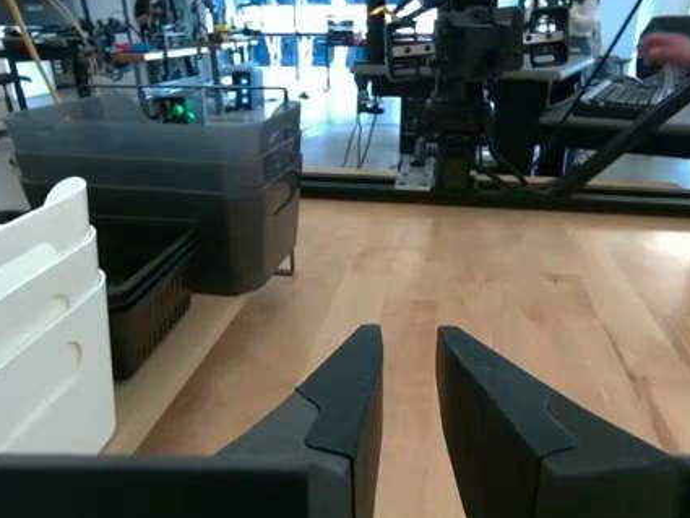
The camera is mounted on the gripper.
Question: What's the distance to the surface at <390, 172> from the camera position? In cm, please.
Answer: 82.4 cm

Question: From where this photo was taken, how far away is the surface at <492, 218>? In cm, please.
Answer: 67.8 cm

Question: Which object has the greater depth, the surface at <8, 65> or the surface at <155, 265>?
Answer: The surface at <8, 65>

Question: What distance is the surface at <422, 252> from the camera at? In cm, please.
Answer: 58.2 cm

Question: When you look at this photo, can you tell me which of the two, the surface at <572, 228> or the surface at <297, 36>, is positioned farther away from the camera that took it?
Answer: The surface at <297, 36>

Question: The surface at <572, 228> to the surface at <297, 36>, how far? In cm, please.
Answer: 395.0 cm

